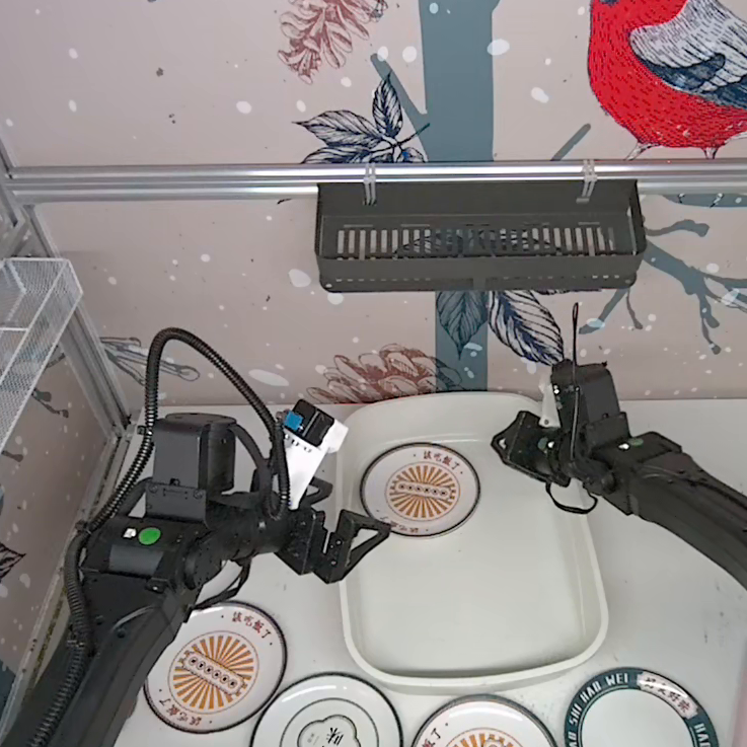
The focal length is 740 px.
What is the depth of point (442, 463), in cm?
113.8
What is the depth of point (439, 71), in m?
0.878
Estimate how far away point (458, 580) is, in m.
1.021
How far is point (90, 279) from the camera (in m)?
1.080
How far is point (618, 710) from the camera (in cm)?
90.2
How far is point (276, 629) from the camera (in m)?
0.969
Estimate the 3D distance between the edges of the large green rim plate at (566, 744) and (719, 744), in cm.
17.9
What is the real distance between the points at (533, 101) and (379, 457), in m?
0.534
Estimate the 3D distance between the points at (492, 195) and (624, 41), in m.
0.225
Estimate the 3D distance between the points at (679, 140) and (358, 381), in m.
0.595
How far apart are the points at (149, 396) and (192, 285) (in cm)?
56.8
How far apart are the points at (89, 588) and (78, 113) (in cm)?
67.9
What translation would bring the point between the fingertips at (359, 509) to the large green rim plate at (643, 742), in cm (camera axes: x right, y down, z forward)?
32.5, 28.2, 11.4
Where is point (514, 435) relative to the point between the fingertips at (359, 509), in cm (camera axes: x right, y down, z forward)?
17.2, -8.2, 10.8
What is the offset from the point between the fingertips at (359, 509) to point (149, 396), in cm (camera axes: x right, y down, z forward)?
-14.8, -9.7, -17.7
